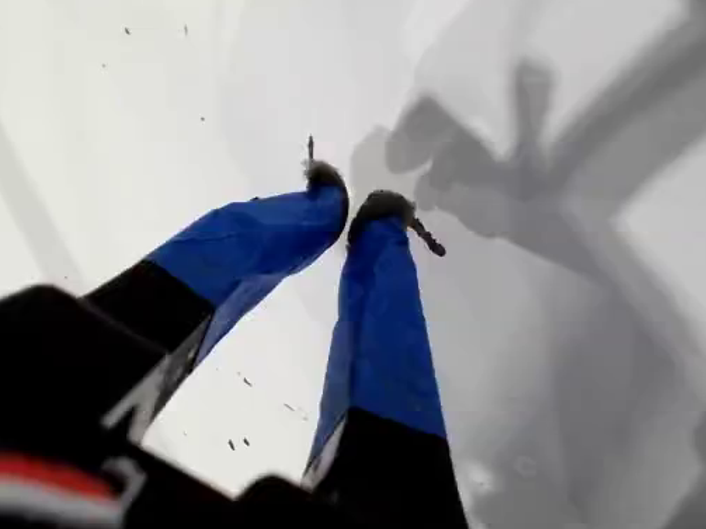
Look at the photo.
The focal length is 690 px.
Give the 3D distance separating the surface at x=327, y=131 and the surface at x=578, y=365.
3.1 inches.

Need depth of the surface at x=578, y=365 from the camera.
5.9 inches.

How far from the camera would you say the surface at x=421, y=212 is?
6.3 inches.

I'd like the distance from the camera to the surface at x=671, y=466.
5.8 inches.

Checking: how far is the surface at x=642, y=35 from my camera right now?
4.5 inches.

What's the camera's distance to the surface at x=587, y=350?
5.8 inches.

